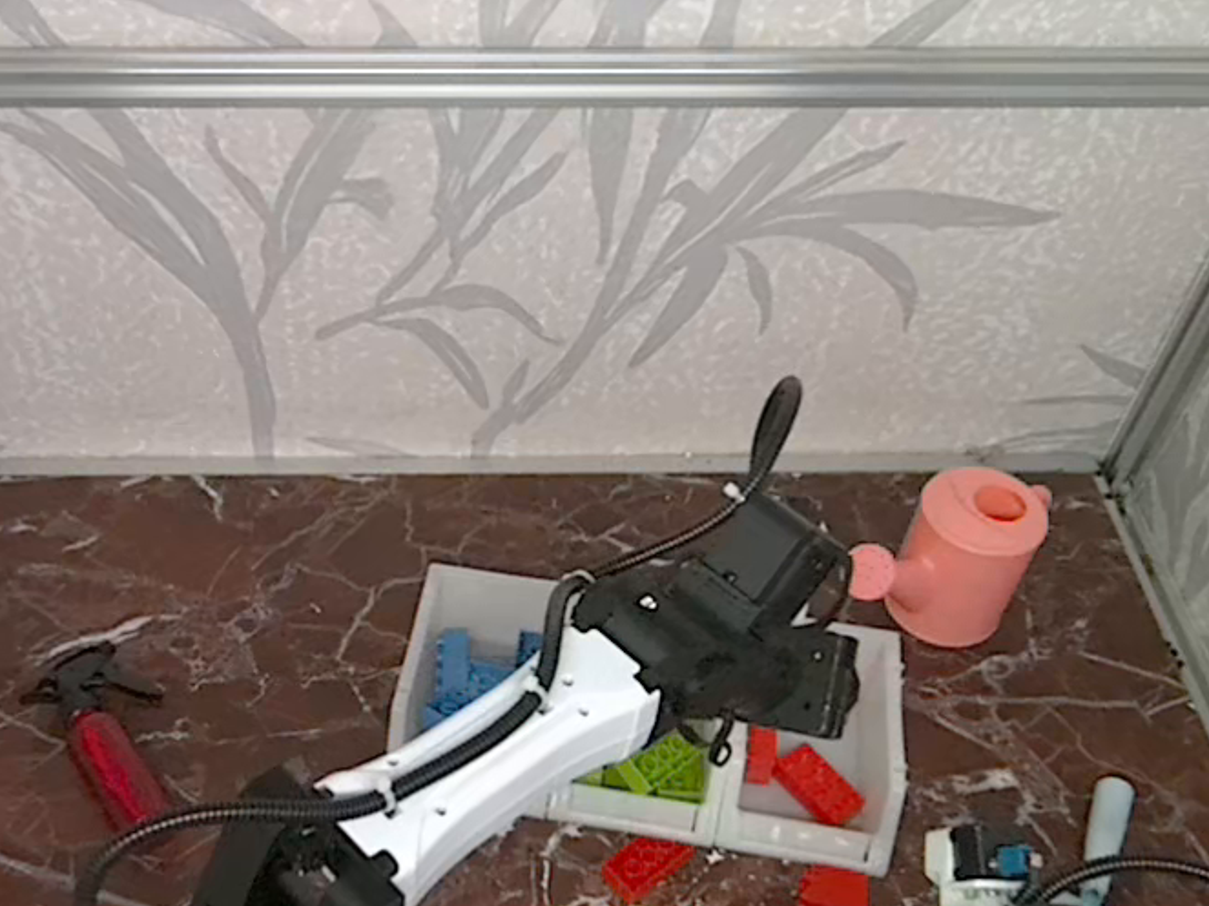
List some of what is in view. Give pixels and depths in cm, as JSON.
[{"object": "red lego by bin", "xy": [637, 864], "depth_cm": 95.7}, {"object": "pink watering can", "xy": [971, 542], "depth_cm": 102.4}]
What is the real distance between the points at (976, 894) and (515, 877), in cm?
34.2
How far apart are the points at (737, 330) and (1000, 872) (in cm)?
59.1
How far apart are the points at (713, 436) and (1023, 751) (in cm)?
39.5
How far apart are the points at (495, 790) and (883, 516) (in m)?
0.703
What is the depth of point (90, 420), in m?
1.234
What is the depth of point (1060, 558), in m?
1.167
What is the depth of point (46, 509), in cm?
121.0
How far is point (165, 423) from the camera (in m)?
1.244
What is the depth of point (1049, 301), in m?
1.146
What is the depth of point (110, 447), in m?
1.260
